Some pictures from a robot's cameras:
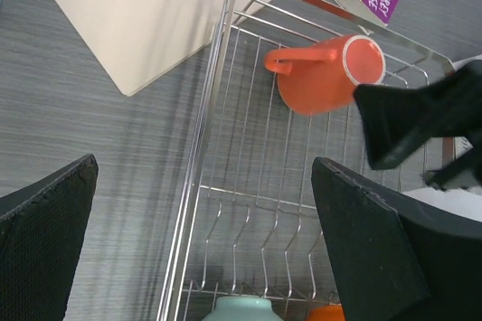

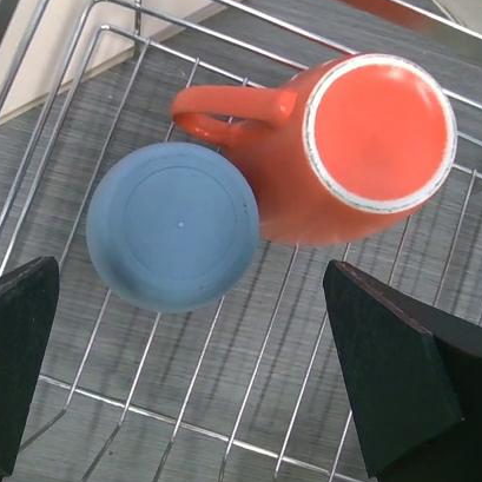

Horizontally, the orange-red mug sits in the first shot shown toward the right.
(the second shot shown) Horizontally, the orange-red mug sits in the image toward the right.
